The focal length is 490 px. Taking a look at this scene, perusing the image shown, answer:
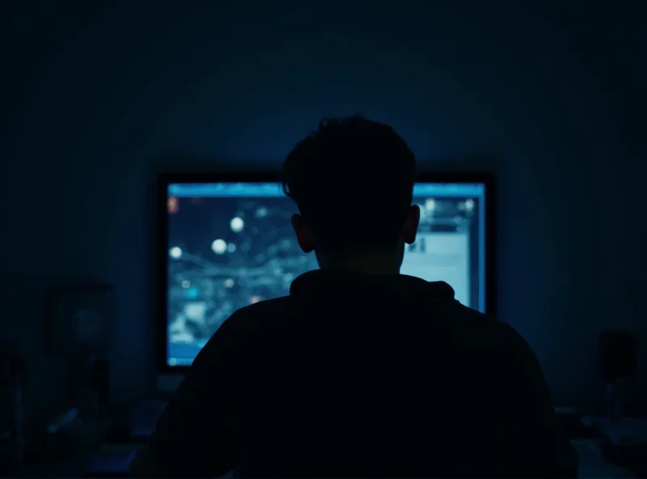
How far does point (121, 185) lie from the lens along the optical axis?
1.83 metres

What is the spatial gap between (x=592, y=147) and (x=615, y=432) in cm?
97

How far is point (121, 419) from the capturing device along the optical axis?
1.58 meters

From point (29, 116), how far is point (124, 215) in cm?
51

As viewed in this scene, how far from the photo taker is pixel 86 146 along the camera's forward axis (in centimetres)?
183

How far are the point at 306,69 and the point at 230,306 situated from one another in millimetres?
898

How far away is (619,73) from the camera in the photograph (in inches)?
71.1

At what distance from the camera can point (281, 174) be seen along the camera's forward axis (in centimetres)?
99

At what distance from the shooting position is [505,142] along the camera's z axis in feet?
5.93

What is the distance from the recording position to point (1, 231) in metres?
1.84

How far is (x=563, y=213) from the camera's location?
1.80 meters

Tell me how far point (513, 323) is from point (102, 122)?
1.69 metres

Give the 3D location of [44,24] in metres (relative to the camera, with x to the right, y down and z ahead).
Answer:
(-1.04, -0.80, 1.84)

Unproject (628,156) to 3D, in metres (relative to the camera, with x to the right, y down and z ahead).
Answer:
(1.11, -0.30, 1.80)

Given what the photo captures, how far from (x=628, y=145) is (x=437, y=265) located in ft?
2.82

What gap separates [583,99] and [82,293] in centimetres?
195

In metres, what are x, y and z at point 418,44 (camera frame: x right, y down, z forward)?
(0.35, -0.71, 1.81)

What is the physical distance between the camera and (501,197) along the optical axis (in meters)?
1.82
